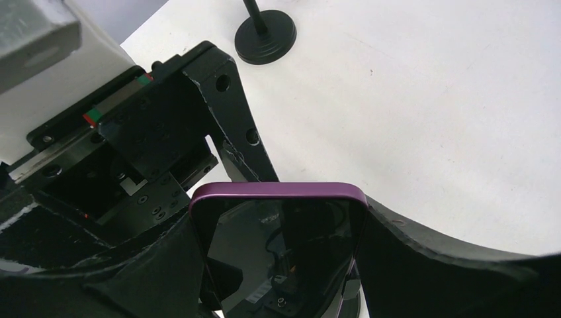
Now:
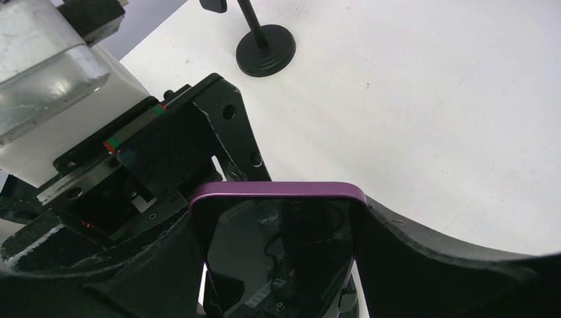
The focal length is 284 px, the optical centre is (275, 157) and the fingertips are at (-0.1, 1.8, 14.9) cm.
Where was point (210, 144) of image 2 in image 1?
[202, 120]
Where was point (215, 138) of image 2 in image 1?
[208, 112]
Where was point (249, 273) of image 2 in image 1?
[250, 269]
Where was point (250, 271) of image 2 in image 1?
[251, 268]
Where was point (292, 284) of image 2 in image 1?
[293, 280]
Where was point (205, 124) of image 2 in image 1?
[197, 96]
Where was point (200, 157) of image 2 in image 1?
[193, 135]
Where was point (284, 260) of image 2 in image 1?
[285, 258]
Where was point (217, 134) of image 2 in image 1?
[211, 107]
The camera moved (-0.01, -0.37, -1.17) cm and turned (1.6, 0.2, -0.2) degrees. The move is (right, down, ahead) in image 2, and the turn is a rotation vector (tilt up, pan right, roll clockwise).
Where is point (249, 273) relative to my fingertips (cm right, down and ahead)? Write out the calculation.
Same point in image 1: (250, 269)
Lens distortion: small
Without the rotation = (250, 269) rotated by (-1.6, -0.2, 0.2) degrees = (248, 278)
Disparity in y = 278 - 273 = 5 px, too small to triangulate
Depth by eye ≈ 13.4 cm
Right of the camera = (x - centre x) · depth / focal length = (249 - 275) · 13.4 / 284 = -1.2 cm
Down from the camera = (y - centre y) · depth / focal length = (273 - 157) · 13.4 / 284 = 5.5 cm
From the fingertips = (right, down, depth) - fingertips = (-1.2, 5.5, 13.4) - (-0.1, 1.8, 14.9) = (-1.1, 3.7, -1.5) cm
Between the fingers? maybe
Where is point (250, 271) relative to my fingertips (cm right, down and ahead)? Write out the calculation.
Same point in image 1: (251, 268)
Lens distortion: small
Without the rotation = (251, 268) rotated by (-1.6, -0.2, 0.2) degrees = (249, 277)
Disparity in y = 277 - 271 = 6 px, too small to triangulate
Depth by eye ≈ 13.4 cm
Right of the camera = (x - centre x) · depth / focal length = (250 - 275) · 13.4 / 284 = -1.2 cm
Down from the camera = (y - centre y) · depth / focal length = (271 - 157) · 13.4 / 284 = 5.4 cm
From the fingertips = (right, down, depth) - fingertips = (-1.2, 5.4, 13.4) - (-0.1, 1.8, 14.9) = (-1.1, 3.6, -1.5) cm
Between the fingers? maybe
